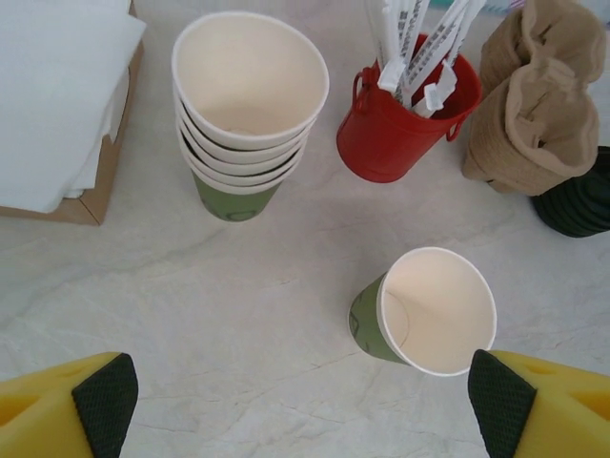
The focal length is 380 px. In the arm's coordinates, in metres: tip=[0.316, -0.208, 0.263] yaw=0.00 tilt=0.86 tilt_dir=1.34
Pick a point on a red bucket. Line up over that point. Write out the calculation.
Red bucket: at (400, 134)
Where the gripper would land: (228, 375)
Gap right in the image: about 0.129 m
Gap up in the image: about 0.195 m
Image right, in the arm's axes = (cos(yaw), sin(yaw)) = (cos(0.00), sin(0.00)) = (1.000, 0.000)
Image up, in the arm's axes = (-sin(yaw), cos(yaw)) = (0.000, 1.000)
Move = gap right * image right + gap up * image up = 0.129 * (1.000, 0.000) + 0.195 * (0.000, 1.000) = (0.129, 0.195) m
New position = tip + move = (0.316, -0.208) + (0.129, 0.195) = (0.445, -0.013) m
Length of the move = sqrt(0.129^2 + 0.195^2) = 0.234 m
Lined up to begin with (within 0.02 m)? 0.234 >= 0.02, so no
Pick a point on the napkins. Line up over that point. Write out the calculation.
Napkins: at (57, 86)
Where the gripper would land: (228, 375)
Gap right in the image: about -0.153 m
Gap up in the image: about 0.215 m
Image right, in the arm's axes = (cos(yaw), sin(yaw)) = (cos(0.00), sin(0.00)) = (1.000, 0.000)
Image up, in the arm's axes = (-sin(yaw), cos(yaw)) = (0.000, 1.000)
Move = gap right * image right + gap up * image up = -0.153 * (1.000, 0.000) + 0.215 * (0.000, 1.000) = (-0.153, 0.215) m
New position = tip + move = (0.316, -0.208) + (-0.153, 0.215) = (0.163, 0.007) m
Length of the move = sqrt((-0.153)^2 + 0.215^2) = 0.264 m
Lined up to begin with (within 0.02 m)? 0.264 >= 0.02, so no
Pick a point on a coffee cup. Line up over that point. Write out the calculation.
Coffee cup: at (434, 309)
Where the gripper would land: (228, 375)
Gap right in the image: about 0.173 m
Gap up in the image: about 0.053 m
Image right, in the arm's axes = (cos(yaw), sin(yaw)) = (cos(0.00), sin(0.00)) = (1.000, 0.000)
Image up, in the arm's axes = (-sin(yaw), cos(yaw)) = (0.000, 1.000)
Move = gap right * image right + gap up * image up = 0.173 * (1.000, 0.000) + 0.053 * (0.000, 1.000) = (0.173, 0.053) m
New position = tip + move = (0.316, -0.208) + (0.173, 0.053) = (0.489, -0.155) m
Length of the move = sqrt(0.173^2 + 0.053^2) = 0.181 m
Lined up to begin with (within 0.02 m)? 0.181 >= 0.02, so no
